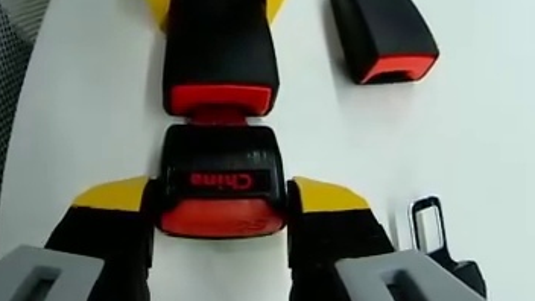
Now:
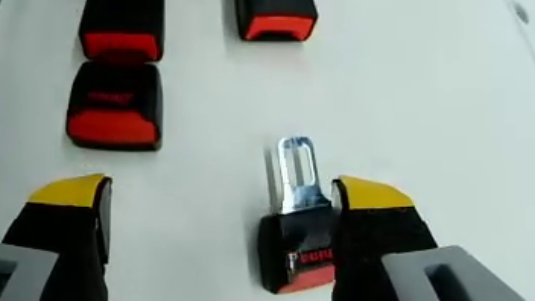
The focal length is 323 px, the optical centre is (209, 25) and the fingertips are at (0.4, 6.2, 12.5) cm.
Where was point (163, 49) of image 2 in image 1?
[273, 101]
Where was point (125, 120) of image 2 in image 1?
[242, 208]
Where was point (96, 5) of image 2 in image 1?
[179, 46]
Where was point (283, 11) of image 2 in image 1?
[406, 50]
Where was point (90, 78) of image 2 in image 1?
[186, 152]
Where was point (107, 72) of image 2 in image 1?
[211, 143]
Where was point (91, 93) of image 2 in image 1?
[194, 176]
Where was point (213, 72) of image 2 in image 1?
[327, 124]
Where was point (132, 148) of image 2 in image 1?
[251, 236]
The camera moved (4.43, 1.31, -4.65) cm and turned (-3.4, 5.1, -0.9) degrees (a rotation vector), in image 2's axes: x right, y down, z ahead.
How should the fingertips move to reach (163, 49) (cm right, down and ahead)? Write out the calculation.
Match in image 1: (273, 101)
Lens distortion: small
Without the rotation = (273, 101) rotated by (3.4, -5.1, 0.9) degrees = (242, 81)
Shift in x = 242 − 163 = 79 px
Pixels from centre = 242 − 209 = 33 px
Depth = (focal length × move right − pixels from centre × move ahead) / shift = (323 × 4.43 − 33 × (-4.65)) / 79 = (1430.89 − (-153.45)) / 79 = 1584.34 / 79 = 20.1 cm
Right of the camera = (x − centre x) × depth / focal length = (163 − 209) × 20.1 / 323 = -2.9 cm
Down from the camera = (y − centre y) × depth / focal length = (49 − 25) × 20.1 / 323 = 1.5 cm
Offset = (right, down, depth) − fingertips = (-2.9, 1.5, 20.1) − (0.4, 6.2, 12.5) = (-3.3, -4.7, 7.6) cm
Between the fingers? no
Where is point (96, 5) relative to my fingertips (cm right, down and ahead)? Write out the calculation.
Match in image 1: (179, 46)
Lens distortion: too large to triangulate
Depth ≈ 18.7 cm
Right of the camera ≈ -6.8 cm
Down from the camera ≈ -1.2 cm
Offset = (right, down, depth) − fingertips = (-6.8, -1.2, 18.7) − (0.4, 6.2, 12.5) = (-7.2, -7.4, 6.2) cm
Between the fingers? no
